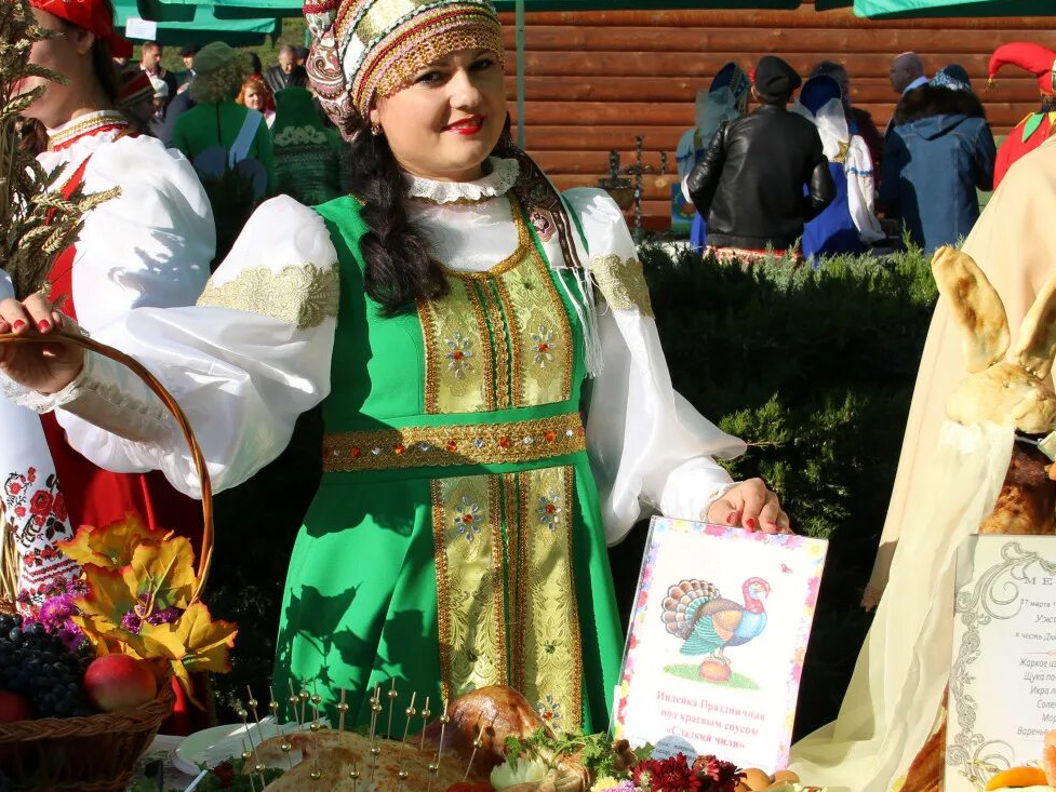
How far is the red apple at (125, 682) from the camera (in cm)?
176.1
